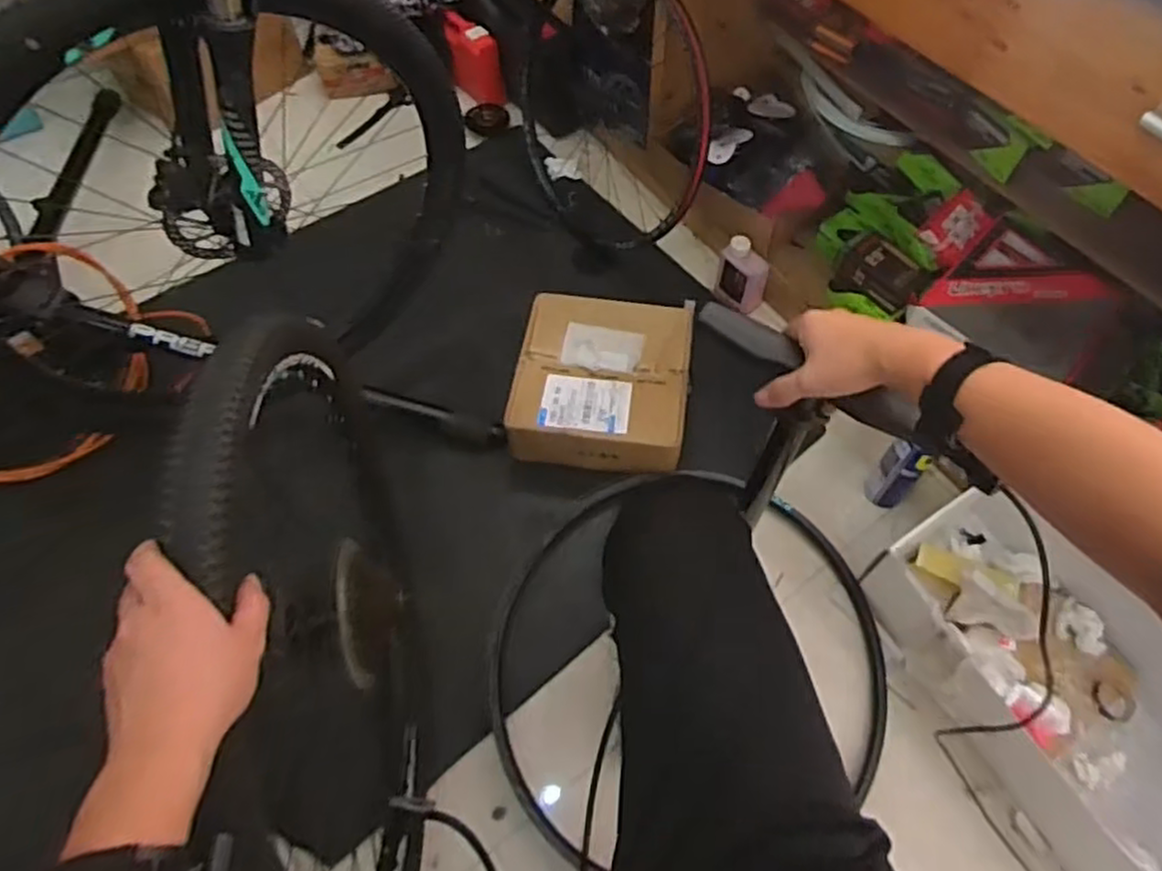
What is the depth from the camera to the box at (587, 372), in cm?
122.7
